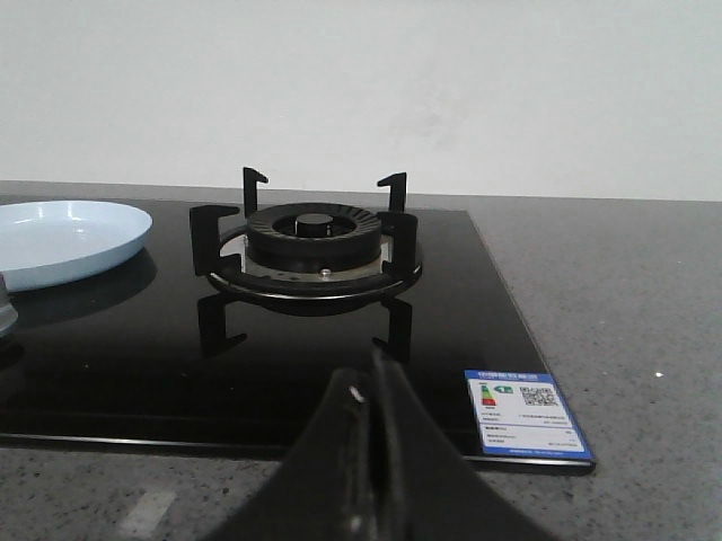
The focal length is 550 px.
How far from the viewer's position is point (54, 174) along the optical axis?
0.740m

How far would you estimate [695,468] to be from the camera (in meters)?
0.245

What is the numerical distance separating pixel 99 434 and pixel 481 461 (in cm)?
16.8

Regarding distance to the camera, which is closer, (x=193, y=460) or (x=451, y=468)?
(x=451, y=468)

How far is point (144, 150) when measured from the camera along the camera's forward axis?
2.377 feet

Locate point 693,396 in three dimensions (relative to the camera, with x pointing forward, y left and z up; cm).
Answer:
(29.8, -17.9, -7.4)

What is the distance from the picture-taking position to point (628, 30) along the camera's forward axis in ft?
2.134

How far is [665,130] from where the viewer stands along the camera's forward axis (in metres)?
0.693

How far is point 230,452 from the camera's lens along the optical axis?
243 millimetres

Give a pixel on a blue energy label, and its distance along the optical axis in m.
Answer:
(524, 411), 0.267 m

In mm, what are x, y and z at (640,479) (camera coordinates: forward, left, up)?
(237, -120, -94)

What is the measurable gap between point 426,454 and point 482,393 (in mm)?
212

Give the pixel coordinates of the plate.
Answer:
(61, 240)

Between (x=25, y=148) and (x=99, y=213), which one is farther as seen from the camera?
(x=25, y=148)

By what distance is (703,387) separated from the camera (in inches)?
12.08

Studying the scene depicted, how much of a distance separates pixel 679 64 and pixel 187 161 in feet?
2.017

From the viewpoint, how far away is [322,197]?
680 mm

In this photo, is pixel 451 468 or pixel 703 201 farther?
pixel 703 201

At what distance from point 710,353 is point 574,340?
7.9cm
